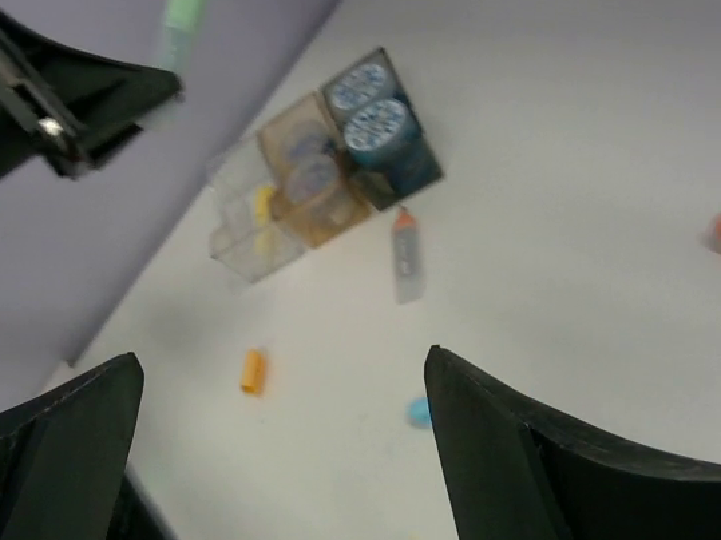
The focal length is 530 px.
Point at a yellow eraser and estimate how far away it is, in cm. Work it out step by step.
Pixel: (254, 360)
Opposite edges: (250, 394), (257, 350)
Apparent size = √((257 - 250)² + (394 - 350)²) = 45 px
Real size ≈ 4.3 cm
Depth = focal length × real size / apparent size = 530 × 4.3 / 45 = 50.6 cm
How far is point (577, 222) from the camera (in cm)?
40.6
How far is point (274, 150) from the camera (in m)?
0.592
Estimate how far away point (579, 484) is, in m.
0.067
